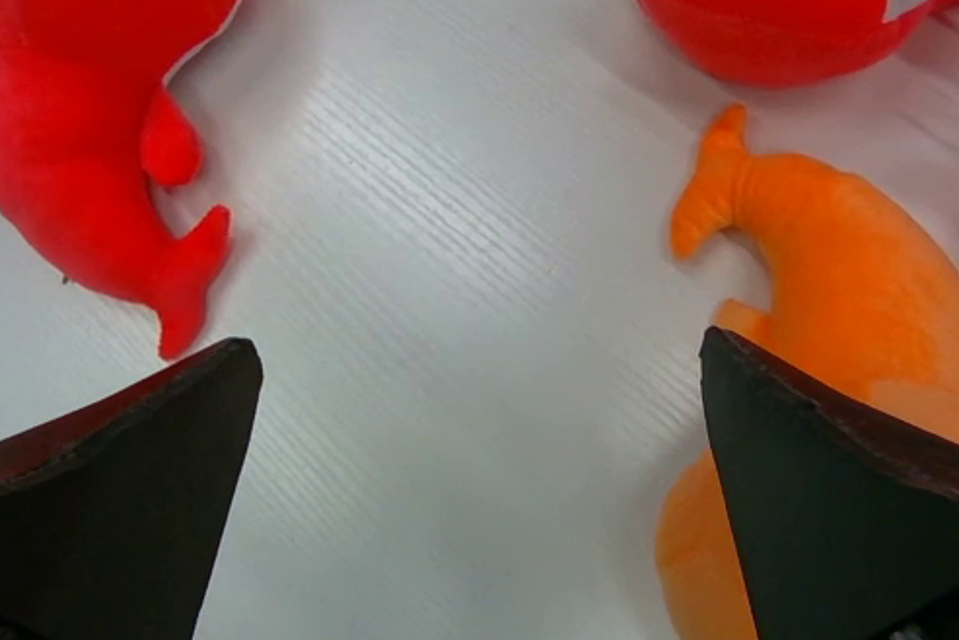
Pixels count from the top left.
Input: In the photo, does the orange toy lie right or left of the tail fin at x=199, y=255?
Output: right
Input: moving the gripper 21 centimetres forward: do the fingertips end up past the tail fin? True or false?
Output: true
